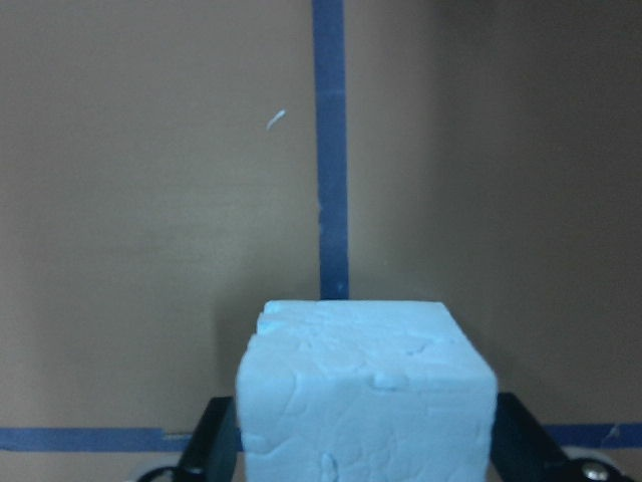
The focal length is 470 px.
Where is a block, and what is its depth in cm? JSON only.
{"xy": [357, 391], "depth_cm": 10.1}
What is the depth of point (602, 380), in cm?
16.5
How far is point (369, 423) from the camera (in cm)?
10.2
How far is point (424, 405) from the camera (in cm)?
10.1
